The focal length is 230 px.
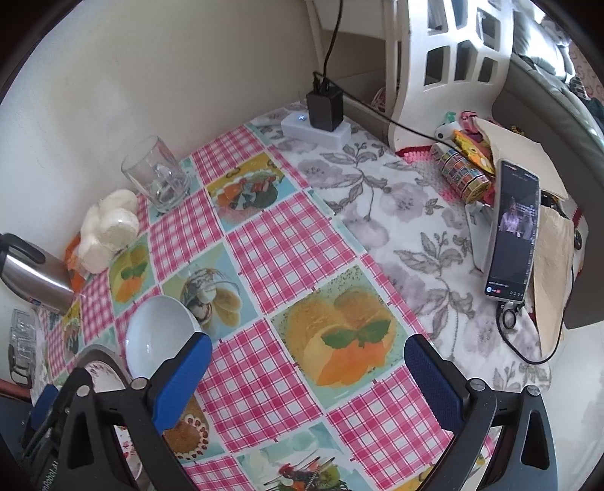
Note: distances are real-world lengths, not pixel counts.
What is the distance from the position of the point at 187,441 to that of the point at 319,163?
1.414 feet

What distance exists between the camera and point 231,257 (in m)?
0.28

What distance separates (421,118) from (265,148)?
0.876 ft

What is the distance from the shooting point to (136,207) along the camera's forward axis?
13.71 inches

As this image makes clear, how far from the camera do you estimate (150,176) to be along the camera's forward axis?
0.27m

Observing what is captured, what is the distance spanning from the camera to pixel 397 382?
0.668ft

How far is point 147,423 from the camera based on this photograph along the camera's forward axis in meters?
0.04

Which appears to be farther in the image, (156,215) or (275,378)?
(156,215)

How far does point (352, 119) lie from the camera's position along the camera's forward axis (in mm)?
394

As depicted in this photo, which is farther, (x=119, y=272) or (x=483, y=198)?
(x=119, y=272)

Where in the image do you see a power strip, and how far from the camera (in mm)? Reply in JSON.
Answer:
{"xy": [315, 136], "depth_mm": 331}

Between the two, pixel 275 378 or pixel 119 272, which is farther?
pixel 119 272

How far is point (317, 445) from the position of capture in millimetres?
189

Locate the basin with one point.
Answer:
[98, 353]

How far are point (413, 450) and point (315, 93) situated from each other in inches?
18.19

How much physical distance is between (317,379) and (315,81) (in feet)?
1.22

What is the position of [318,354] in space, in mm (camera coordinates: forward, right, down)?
(228, 13, 91)

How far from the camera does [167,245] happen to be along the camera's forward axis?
0.31m

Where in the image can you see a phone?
[515, 230]

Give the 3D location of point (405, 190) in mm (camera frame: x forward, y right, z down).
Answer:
(289, 137, -104)
